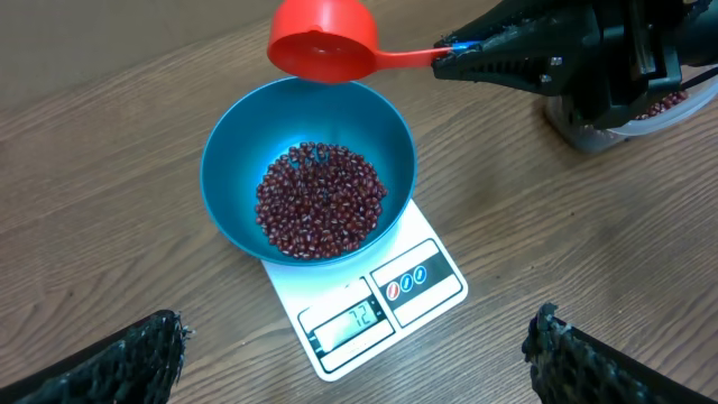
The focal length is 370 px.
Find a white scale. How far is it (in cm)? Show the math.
Position in the image: (370, 303)
Edges: (292, 324), (444, 248)
Size in pixels = sqrt((444 - 292)^2 + (324 - 248)^2) = 170 px
Physical size: about 15.2 cm
Distance = focal length * physical size / size in pixels = 370 * 15.2 / 170 = 33.1 cm
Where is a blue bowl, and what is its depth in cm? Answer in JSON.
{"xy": [309, 168], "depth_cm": 34.4}
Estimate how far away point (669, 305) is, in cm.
33.5
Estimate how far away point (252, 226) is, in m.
0.316
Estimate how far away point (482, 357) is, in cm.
31.8
